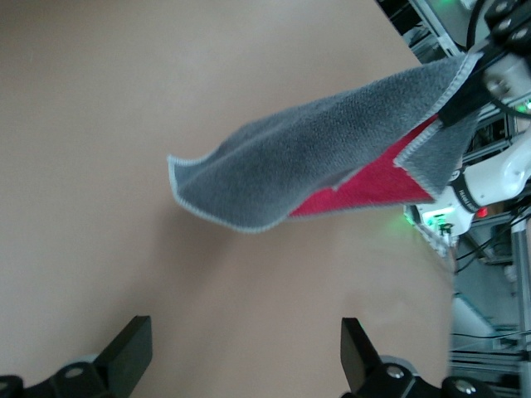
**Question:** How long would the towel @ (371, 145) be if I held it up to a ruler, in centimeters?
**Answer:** about 27.7 centimeters

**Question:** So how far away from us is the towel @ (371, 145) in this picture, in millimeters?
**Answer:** about 243 millimeters

